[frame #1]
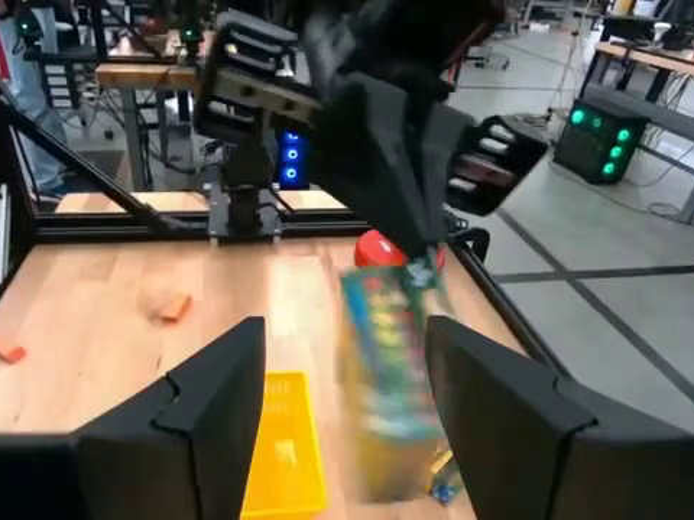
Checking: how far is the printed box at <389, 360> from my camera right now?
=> 0.6 feet
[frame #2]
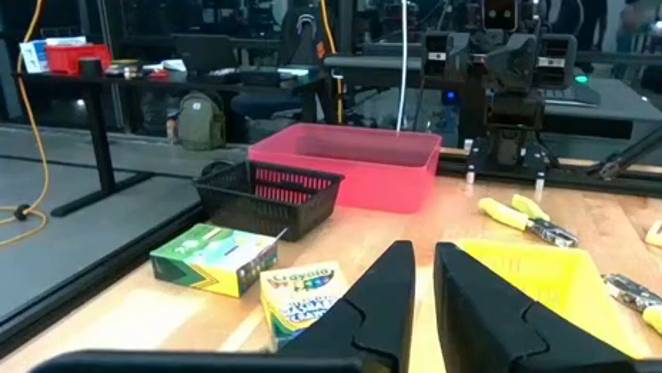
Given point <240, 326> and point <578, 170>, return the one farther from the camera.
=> point <578, 170>
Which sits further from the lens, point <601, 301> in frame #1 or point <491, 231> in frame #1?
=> point <491, 231> in frame #1
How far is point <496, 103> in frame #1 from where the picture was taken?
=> 15.8 feet
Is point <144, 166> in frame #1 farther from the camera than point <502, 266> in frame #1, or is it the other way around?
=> point <502, 266> in frame #1
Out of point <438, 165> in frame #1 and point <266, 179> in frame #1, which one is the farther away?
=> point <266, 179> in frame #1
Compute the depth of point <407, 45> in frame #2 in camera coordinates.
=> 3.6 feet
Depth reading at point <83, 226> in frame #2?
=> 8.7 feet
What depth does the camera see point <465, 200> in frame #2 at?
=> 2.1 feet
